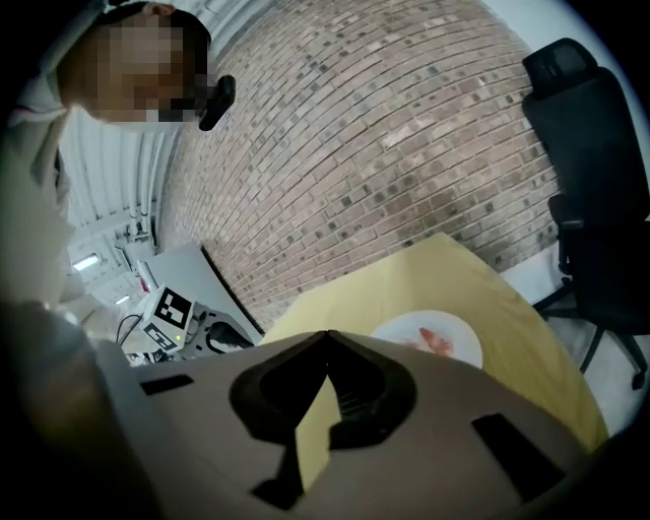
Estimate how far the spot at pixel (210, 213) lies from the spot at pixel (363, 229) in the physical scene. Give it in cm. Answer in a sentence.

A string stretched from the spot at pixel (363, 229) to the spot at pixel (210, 213) would measure 118 centimeters.

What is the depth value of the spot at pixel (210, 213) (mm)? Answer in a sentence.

Relative to the camera, the spot at pixel (210, 213) sits at a depth of 1031 millimeters.

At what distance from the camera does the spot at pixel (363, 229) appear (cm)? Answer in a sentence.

From the lens, the spot at pixel (363, 229) is about 67 centimeters away.

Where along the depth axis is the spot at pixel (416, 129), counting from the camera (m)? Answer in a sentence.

The range from the camera to the spot at pixel (416, 129) is 0.43 meters.

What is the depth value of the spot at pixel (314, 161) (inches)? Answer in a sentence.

From where the picture was taken, the spot at pixel (314, 161) is about 25 inches away.

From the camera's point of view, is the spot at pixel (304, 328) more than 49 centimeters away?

No.

